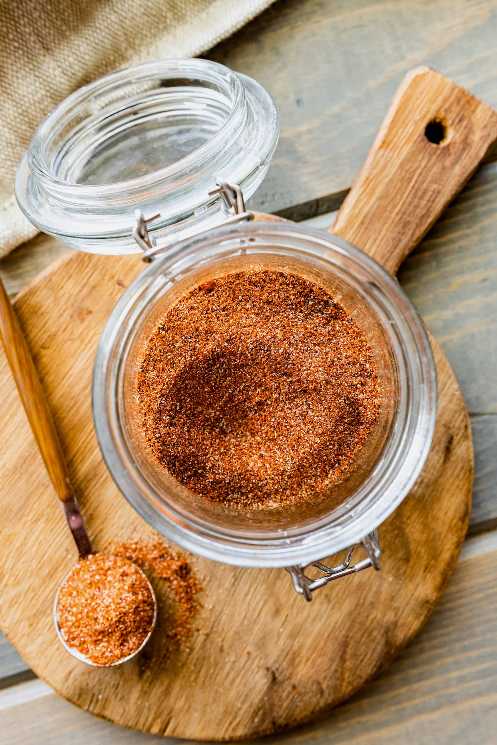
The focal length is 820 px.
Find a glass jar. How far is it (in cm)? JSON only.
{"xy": [177, 179], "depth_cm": 24.7}
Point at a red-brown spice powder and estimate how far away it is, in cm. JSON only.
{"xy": [257, 388], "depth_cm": 24.6}
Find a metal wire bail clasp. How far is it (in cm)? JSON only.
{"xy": [220, 189], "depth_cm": 24.3}
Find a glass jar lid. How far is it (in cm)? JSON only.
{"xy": [145, 155], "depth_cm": 28.8}
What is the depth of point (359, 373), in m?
0.249
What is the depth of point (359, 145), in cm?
31.6
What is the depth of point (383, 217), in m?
0.285
